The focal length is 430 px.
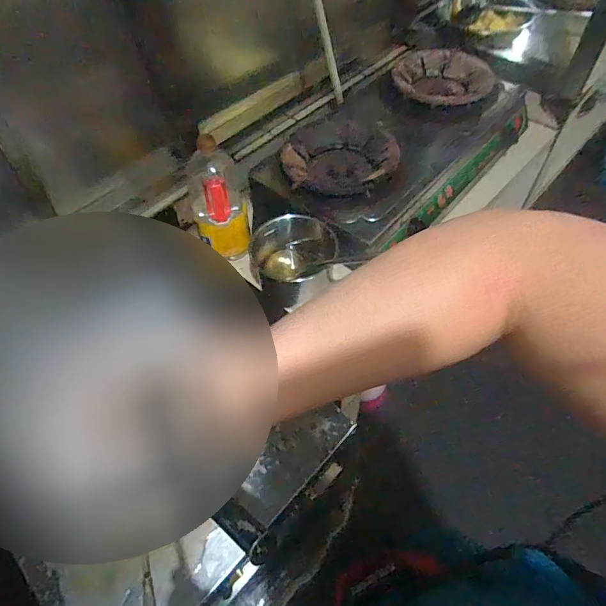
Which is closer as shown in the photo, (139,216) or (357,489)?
(357,489)

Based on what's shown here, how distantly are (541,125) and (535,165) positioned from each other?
18.8cm

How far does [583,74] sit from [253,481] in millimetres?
1207

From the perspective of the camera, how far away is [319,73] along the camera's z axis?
44.84 inches

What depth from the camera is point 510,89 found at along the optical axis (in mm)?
1057

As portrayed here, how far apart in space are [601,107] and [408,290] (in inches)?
81.98

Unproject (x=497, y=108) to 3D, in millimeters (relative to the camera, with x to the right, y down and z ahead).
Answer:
(476, -474, 1041)

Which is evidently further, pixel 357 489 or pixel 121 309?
pixel 121 309

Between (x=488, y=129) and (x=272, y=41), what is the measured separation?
0.579m

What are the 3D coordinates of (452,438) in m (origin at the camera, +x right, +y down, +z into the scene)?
(0.233, 0.211, 0.661)

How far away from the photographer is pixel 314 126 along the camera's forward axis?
100.3 centimetres

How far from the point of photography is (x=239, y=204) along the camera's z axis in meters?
0.877

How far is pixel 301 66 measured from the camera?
1.121 meters

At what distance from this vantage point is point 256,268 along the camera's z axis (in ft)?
2.955

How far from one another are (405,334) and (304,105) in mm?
1061

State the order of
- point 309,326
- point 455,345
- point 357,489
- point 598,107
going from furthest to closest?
point 598,107, point 357,489, point 309,326, point 455,345

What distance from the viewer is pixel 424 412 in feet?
2.258

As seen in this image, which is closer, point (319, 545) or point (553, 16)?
point (319, 545)

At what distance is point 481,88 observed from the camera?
1.015m

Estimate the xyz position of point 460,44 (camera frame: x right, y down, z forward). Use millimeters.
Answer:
(464, -761, 1254)

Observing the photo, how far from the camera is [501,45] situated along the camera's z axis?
123.6 centimetres

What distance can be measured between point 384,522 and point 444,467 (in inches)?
5.21

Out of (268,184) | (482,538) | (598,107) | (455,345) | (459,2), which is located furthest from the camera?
(598,107)
